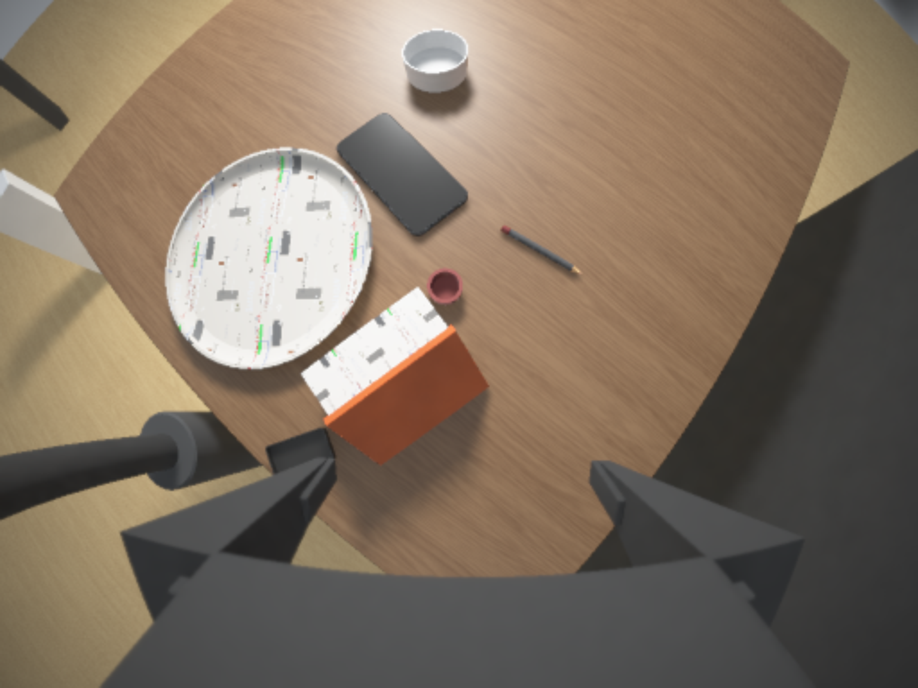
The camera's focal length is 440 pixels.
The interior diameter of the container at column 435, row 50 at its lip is 77mm.
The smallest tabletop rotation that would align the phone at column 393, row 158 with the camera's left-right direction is 50°.
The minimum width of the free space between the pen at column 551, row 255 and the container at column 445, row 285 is 68mm.
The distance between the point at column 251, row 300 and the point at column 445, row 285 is 212mm.
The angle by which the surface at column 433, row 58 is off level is 1°.
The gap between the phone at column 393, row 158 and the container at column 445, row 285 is 47mm.
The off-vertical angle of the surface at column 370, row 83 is 90°.
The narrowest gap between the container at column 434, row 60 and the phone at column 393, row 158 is 55mm.
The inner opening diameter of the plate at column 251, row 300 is 250mm.
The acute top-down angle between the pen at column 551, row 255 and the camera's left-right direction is 31°.
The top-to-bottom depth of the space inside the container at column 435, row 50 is 32mm.
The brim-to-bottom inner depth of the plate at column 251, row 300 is 14mm.
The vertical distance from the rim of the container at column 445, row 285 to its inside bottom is 14mm.
